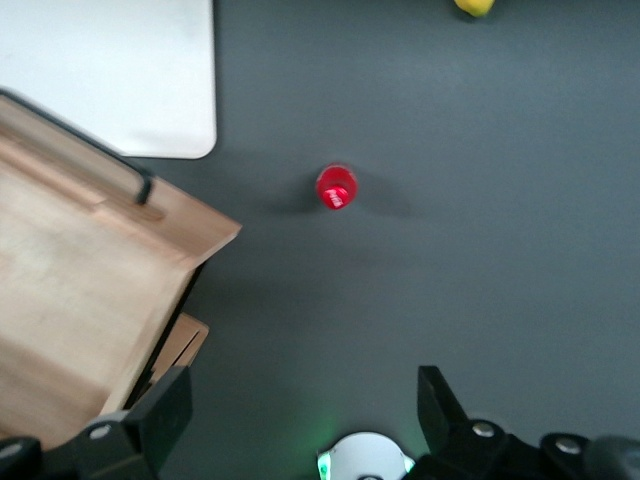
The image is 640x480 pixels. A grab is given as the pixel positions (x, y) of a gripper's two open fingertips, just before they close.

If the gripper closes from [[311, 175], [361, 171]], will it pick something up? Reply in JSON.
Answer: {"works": false, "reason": "slips"}

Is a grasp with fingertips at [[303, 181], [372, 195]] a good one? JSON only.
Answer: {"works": true}

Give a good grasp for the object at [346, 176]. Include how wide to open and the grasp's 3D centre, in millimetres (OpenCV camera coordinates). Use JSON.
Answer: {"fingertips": [[311, 191], [361, 186]], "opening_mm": 60, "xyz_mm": [14, -62, 463]}

